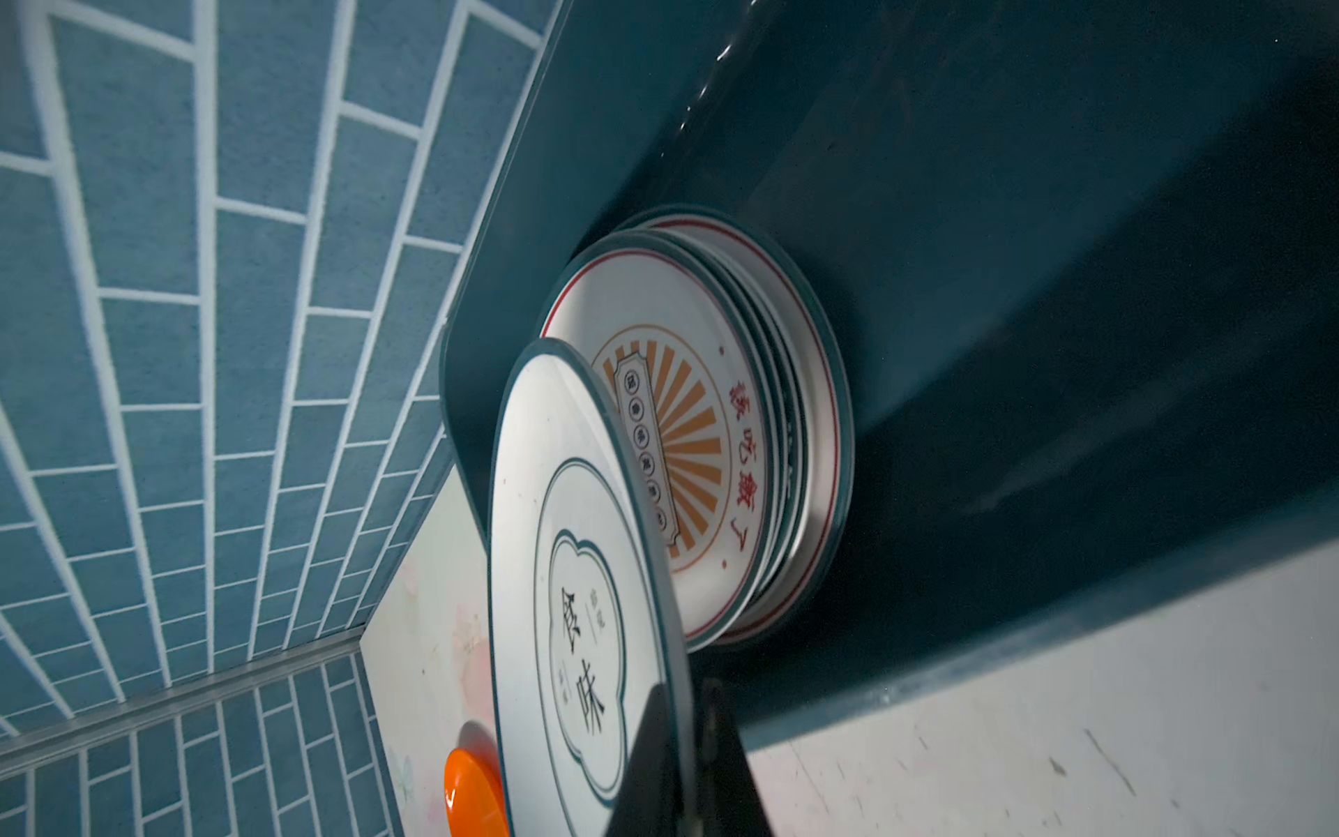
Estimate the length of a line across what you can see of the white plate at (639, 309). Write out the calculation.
True size ~ 15.5 cm
Opposite edges: (600, 241), (759, 580)
Size in the image = sqrt((759 - 600)**2 + (580 - 241)**2) = 374 px
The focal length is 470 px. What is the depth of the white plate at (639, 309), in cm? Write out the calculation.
Depth = focal length * true size / size in the image = 470 * 15.5 / 374 = 19.5 cm
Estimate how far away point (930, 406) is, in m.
0.173
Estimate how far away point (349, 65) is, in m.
0.209
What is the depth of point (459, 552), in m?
0.478
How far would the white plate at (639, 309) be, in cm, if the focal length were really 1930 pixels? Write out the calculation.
Depth = focal length * true size / size in the image = 1930 * 15.5 / 374 = 80.0 cm
